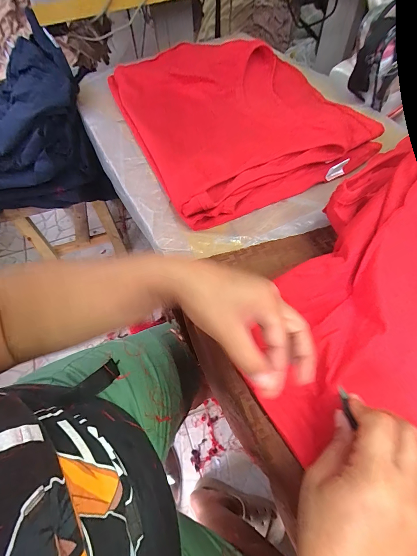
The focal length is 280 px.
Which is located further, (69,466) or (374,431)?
(69,466)

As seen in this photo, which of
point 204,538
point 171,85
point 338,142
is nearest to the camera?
point 204,538

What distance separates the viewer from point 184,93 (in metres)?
0.566

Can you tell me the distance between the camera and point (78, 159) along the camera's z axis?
2.036 feet

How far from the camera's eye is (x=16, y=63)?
2.065ft

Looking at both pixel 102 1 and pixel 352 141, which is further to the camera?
pixel 102 1

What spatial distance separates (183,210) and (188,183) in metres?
0.060

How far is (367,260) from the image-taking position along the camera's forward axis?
28.1 centimetres

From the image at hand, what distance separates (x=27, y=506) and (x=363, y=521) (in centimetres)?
18.8

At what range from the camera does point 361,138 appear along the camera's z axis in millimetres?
449

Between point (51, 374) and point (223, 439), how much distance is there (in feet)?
2.067

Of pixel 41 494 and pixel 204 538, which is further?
pixel 204 538

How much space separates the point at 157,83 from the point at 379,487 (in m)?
0.666

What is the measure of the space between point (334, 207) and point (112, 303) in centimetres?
25.8

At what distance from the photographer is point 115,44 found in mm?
1061

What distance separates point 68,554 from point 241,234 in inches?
13.49

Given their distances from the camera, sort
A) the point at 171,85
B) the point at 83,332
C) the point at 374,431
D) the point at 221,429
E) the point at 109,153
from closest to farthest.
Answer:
the point at 374,431 < the point at 83,332 < the point at 109,153 < the point at 171,85 < the point at 221,429

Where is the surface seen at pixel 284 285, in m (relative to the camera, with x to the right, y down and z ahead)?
(0.086, 0.009, 0.320)

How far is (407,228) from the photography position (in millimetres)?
266

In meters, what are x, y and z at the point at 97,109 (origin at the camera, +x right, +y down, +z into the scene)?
(-0.233, -0.354, 0.591)

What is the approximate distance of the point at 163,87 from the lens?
54.9 centimetres

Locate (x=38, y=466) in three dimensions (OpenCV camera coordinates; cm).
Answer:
(-10.3, 11.4, 17.0)

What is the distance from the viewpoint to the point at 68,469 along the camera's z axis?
8.42 inches
